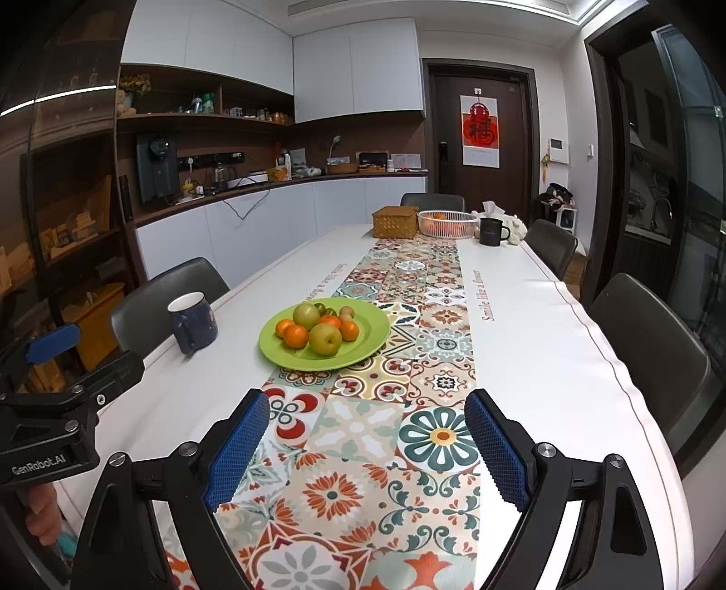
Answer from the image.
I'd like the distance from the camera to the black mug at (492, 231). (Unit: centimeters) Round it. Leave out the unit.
90

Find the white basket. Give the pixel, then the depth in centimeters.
(447, 224), 99 centimeters

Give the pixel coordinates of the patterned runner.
(399, 363)

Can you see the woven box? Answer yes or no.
Yes

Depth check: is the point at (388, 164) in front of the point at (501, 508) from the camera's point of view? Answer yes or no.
No

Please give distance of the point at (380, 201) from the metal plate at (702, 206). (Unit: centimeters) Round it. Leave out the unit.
Not in the image

